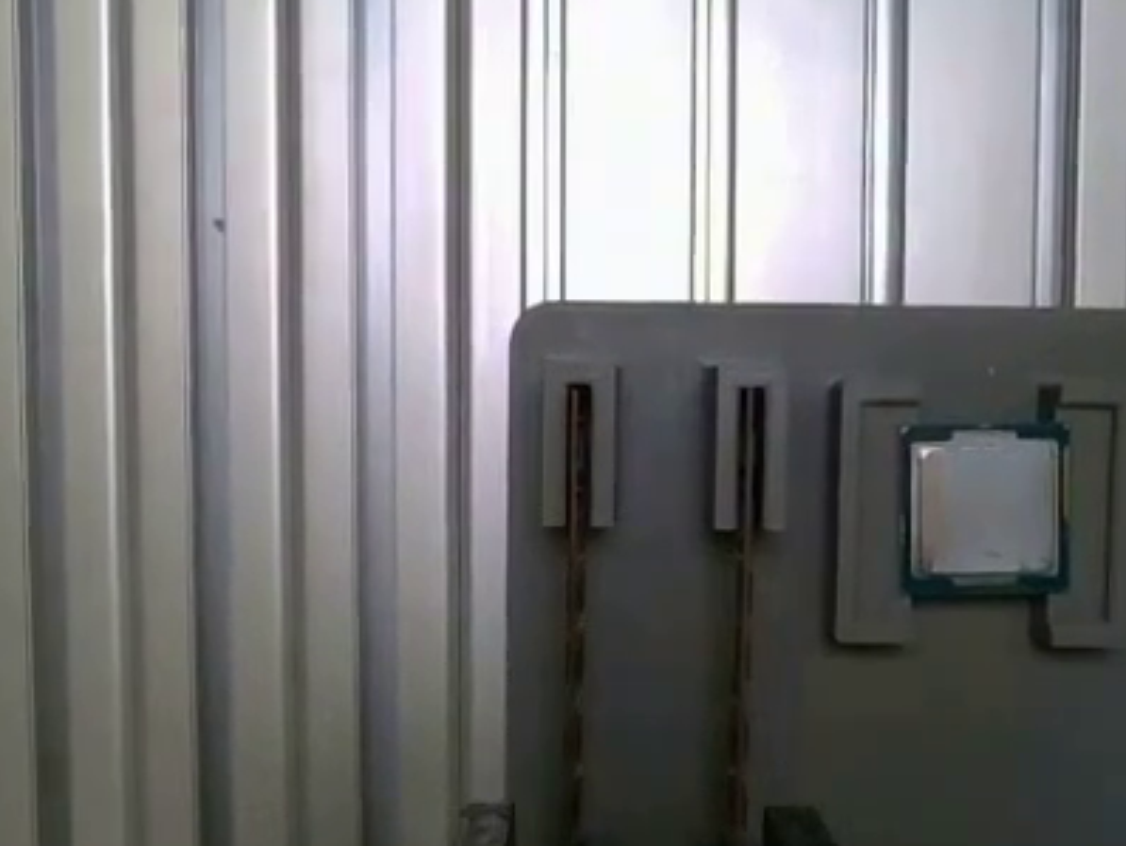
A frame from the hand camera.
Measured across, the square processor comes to 3.5 cm.
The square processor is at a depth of 24.0 cm.
